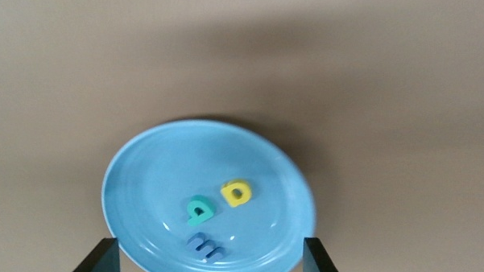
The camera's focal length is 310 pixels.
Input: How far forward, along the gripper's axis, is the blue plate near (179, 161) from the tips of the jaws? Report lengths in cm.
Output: 12.4
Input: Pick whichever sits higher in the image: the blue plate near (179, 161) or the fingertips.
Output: the blue plate near (179, 161)
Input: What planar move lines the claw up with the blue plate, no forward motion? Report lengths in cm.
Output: 3.8 left, then 2.0 up
